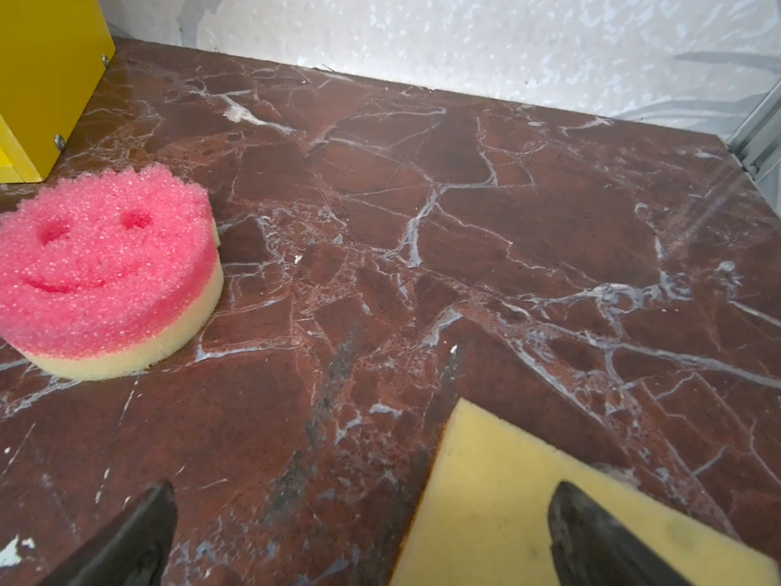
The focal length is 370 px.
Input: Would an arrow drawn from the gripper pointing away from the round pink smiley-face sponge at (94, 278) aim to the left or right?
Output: Right.
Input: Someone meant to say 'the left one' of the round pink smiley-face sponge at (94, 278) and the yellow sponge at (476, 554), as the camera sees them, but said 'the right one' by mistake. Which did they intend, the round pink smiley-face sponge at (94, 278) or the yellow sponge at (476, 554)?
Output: The round pink smiley-face sponge.
